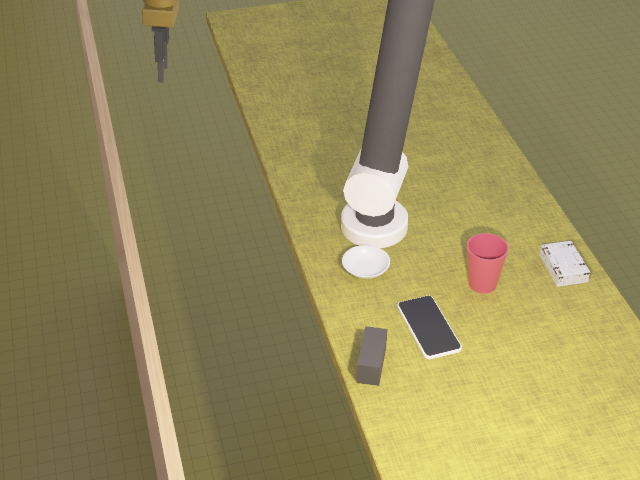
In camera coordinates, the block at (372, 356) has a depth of 1.81 meters.
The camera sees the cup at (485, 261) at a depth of 1.93 meters.
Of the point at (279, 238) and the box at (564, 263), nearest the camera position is the box at (564, 263).
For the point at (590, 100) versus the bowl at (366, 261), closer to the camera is the bowl at (366, 261).
